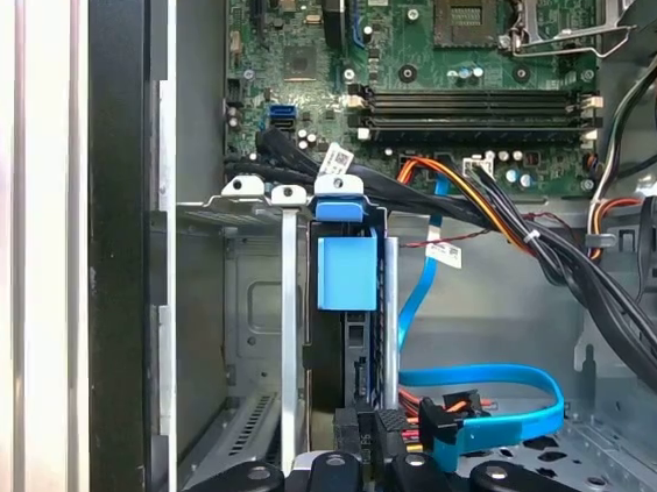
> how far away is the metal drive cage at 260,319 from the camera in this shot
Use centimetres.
32.4 centimetres
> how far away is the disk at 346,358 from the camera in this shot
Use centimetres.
17.0 centimetres
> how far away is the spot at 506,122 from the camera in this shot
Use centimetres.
29.6 centimetres
